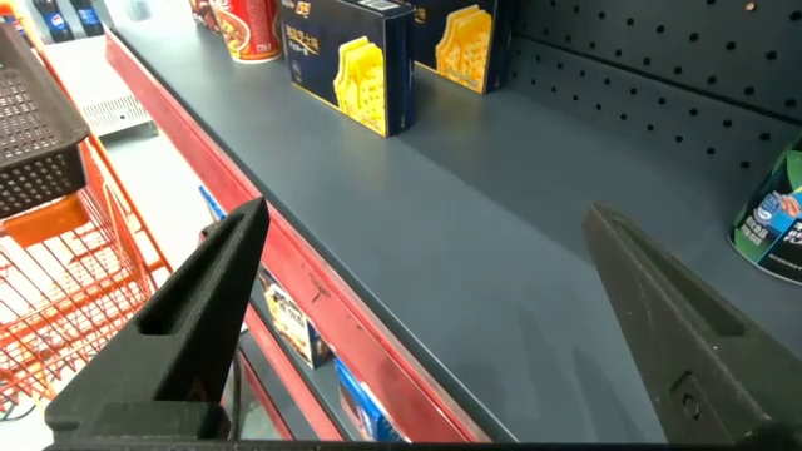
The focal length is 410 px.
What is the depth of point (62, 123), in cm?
50.0
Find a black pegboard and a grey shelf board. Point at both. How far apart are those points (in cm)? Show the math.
Black pegboard: pixel (708, 135), depth ~ 34.5 cm
Grey shelf board: pixel (439, 211), depth ~ 31.8 cm
Difference across the image ~ 24.0 cm
Depth difference = 34.5 - 31.8 = 2.7 cm
Straight-line distance = sqrt(difference across the image**2 + depth difference**2) = sqrt(24.0**2 + 2.7**2) = 24.2 cm
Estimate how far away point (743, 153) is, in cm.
33.4
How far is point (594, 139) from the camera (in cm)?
40.1
